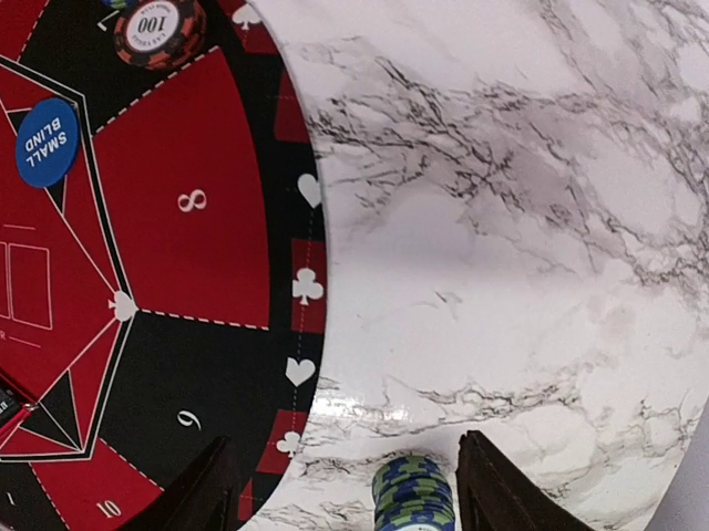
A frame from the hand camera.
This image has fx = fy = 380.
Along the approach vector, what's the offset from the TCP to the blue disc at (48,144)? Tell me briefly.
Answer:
10.3 centimeters along the approach axis.
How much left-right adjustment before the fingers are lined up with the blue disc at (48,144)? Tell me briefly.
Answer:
Close to 15.6 centimeters left.
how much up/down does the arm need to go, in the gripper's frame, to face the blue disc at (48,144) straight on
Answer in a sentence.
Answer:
The blue disc at (48,144) is 7.7 centimeters up.
